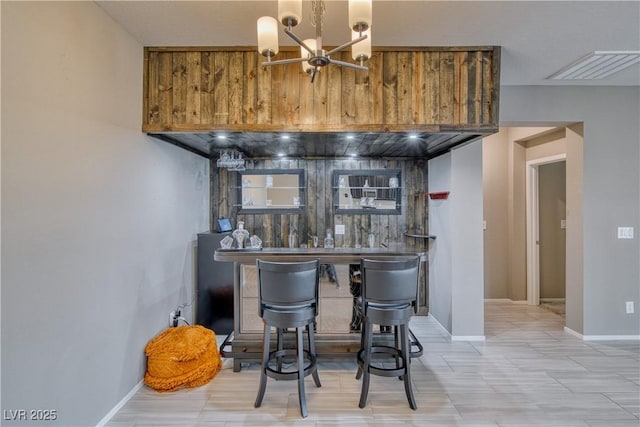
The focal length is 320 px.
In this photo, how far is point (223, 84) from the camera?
2.72m

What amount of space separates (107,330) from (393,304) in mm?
2066

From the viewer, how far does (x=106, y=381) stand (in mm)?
2213

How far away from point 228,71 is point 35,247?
6.25 ft

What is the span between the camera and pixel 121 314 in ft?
7.77

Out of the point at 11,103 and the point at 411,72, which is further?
the point at 411,72

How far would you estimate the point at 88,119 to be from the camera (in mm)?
2047

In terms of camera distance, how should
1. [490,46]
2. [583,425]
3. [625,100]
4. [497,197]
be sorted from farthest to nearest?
1. [497,197]
2. [625,100]
3. [490,46]
4. [583,425]

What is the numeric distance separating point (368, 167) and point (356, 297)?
2.04 metres

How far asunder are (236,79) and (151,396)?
271 centimetres

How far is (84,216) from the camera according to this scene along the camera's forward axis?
2004 mm

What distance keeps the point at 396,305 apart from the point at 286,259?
1007 mm

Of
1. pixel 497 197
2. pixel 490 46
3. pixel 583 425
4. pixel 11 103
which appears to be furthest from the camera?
pixel 497 197

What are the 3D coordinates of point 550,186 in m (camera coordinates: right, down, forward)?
(3.77, -0.44, 5.17)

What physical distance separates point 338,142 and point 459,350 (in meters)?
2.56

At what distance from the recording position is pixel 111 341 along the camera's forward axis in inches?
89.0

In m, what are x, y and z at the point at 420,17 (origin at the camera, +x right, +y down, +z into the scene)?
(0.73, -1.42, 2.29)

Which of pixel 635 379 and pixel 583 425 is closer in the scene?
pixel 583 425

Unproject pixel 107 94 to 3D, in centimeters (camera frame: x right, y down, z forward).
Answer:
(-151, -85, 224)

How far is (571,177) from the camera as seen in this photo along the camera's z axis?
12.4 feet

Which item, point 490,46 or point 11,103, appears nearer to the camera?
point 11,103

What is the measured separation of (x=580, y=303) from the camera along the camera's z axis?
3.65 meters

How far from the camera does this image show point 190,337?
2764mm
